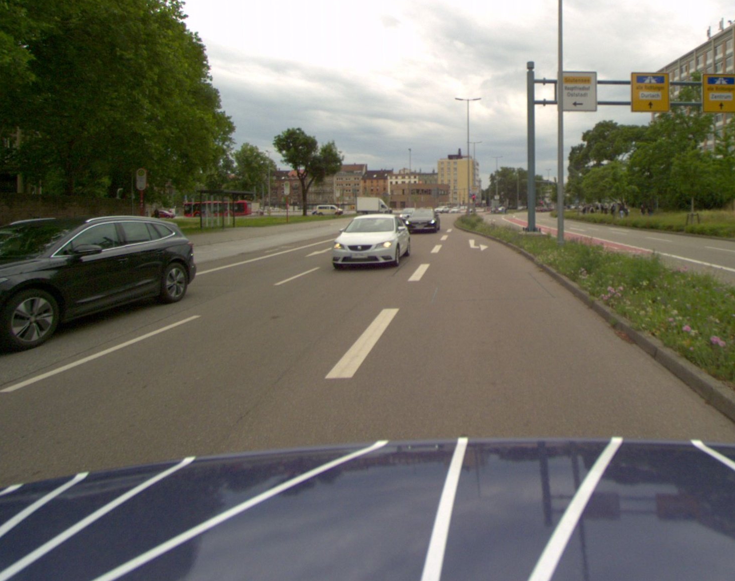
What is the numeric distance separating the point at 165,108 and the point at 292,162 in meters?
30.5

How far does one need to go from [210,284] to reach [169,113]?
18.8 metres

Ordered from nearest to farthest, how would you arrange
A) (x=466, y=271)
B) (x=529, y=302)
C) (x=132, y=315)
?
(x=529, y=302) → (x=132, y=315) → (x=466, y=271)

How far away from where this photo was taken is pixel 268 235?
29.1 m

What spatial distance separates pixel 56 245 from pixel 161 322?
6.69ft

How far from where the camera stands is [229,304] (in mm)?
9681

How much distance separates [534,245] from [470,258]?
8.30 ft

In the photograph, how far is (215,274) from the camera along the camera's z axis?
14.3 metres

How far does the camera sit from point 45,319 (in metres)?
6.87

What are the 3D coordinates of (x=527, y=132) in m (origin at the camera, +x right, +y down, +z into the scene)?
(6.82, -6.59, 17.75)

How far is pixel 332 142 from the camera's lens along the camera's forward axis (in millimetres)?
57776

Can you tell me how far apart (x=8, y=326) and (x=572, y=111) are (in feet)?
60.5

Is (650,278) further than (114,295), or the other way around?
(114,295)

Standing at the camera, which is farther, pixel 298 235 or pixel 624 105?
pixel 298 235

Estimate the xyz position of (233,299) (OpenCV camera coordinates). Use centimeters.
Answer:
(-256, 10, 1021)

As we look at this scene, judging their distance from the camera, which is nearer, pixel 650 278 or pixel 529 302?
pixel 650 278

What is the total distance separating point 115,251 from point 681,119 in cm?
5280

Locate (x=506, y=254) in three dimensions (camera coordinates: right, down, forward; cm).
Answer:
(474, -113, 1473)

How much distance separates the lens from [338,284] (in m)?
11.1

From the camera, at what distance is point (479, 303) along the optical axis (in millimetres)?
7811

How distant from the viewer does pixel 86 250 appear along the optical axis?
7985 millimetres

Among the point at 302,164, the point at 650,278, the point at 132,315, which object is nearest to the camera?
the point at 650,278

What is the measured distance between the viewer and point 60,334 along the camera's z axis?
7208 mm
